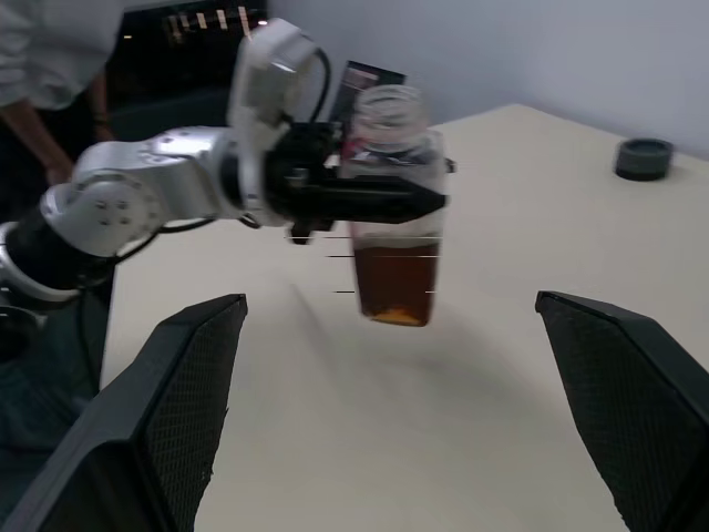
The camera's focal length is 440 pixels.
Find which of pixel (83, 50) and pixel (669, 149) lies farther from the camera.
Pixel (83, 50)

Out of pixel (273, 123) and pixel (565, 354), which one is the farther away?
Pixel (273, 123)

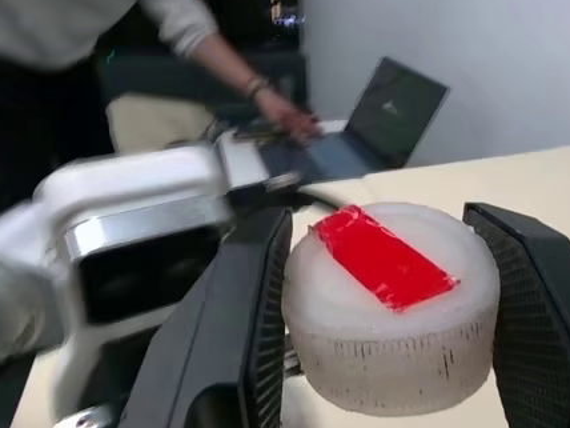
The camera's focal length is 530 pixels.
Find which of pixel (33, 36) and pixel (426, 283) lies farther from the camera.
Pixel (33, 36)

